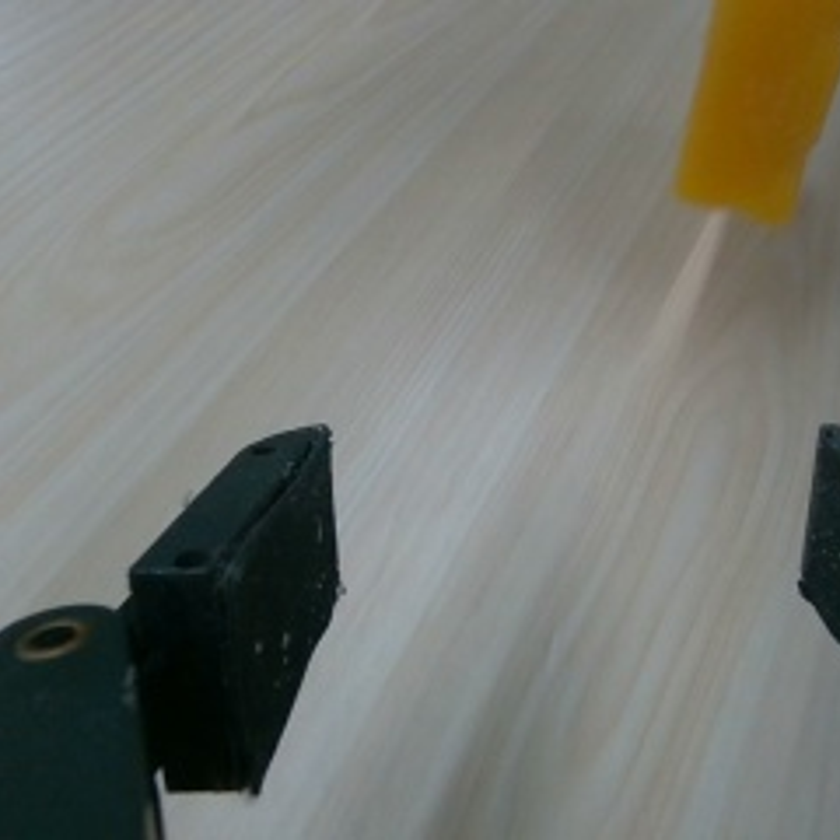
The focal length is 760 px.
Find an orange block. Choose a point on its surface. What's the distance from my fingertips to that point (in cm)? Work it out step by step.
Where the fingertips would meet: pixel (575, 470), depth ~ 11.4 cm
Orange block: pixel (775, 40), depth ~ 16.0 cm
Forward = object depth - fingertip depth = 16.0 - 11.4 = 4.6 cm
Right of the fingertips ~ 4.6 cm
Down from the fingertips ~ -8.8 cm
Distance = sqrt(forward**2 + right**2 + down**2) = sqrt(4.6**2 + 4.6**2 + (-8.8)**2) = 10.9 cm
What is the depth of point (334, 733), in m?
0.159
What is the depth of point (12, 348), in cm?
21.2
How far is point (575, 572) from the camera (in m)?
0.185
